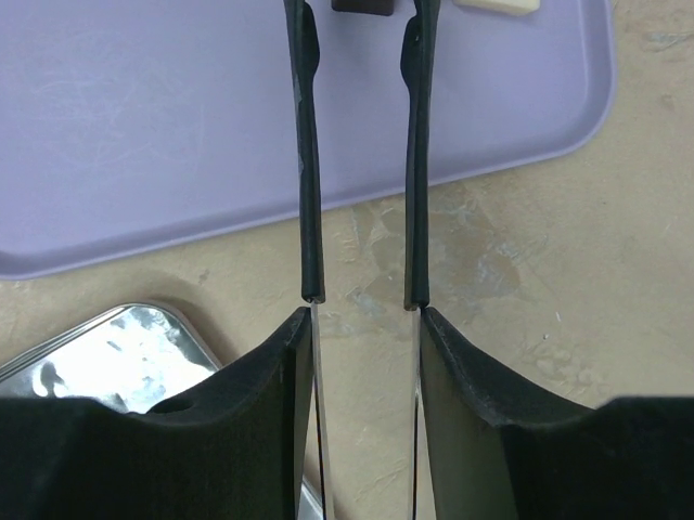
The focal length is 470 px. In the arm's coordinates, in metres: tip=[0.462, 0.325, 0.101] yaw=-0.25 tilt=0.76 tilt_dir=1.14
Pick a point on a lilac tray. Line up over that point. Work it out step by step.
Lilac tray: pixel (100, 130)
Spot straight below the gripper: (340, 274)
Error right in the picture ≈ -0.101 m
Error up in the picture ≈ 0.066 m
Picture right, in the arm's axes = (cos(yaw), sin(yaw)) = (cos(-0.25), sin(-0.25)) = (0.969, -0.247)
Picture up, in the arm's axes = (-sin(yaw), cos(yaw)) = (0.247, 0.969)
Move = error right × picture right + error up × picture up = -0.101 × (0.969, -0.247) + 0.066 × (0.247, 0.969) = (-0.082, 0.089) m
New position = tip + move = (0.462, 0.325) + (-0.082, 0.089) = (0.380, 0.414) m
Distance to move = √((-0.082)² + 0.089²) = 0.121 m
Lined up before the move (within 0.02 m)? 0.121 ≥ 0.02, so no
